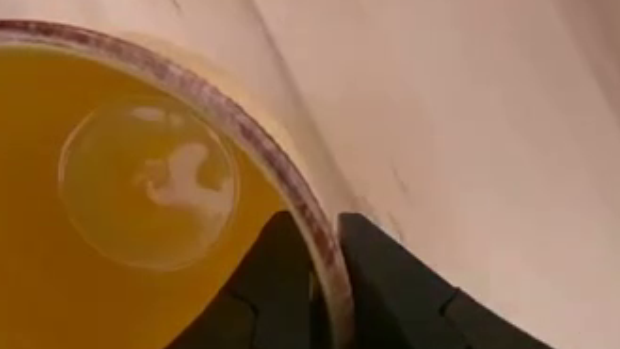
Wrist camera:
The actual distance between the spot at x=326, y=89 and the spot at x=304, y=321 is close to 202mm.
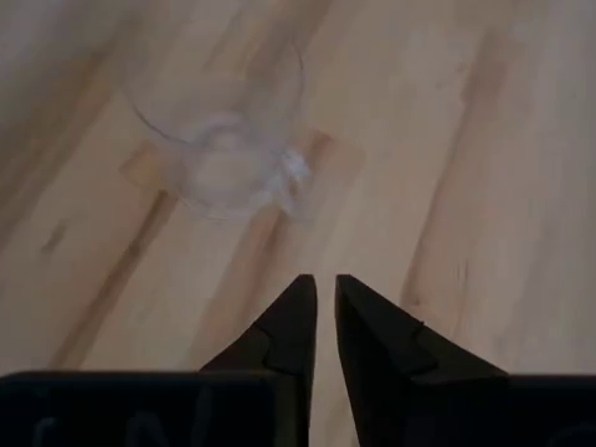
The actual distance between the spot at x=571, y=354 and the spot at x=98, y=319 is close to 256mm.
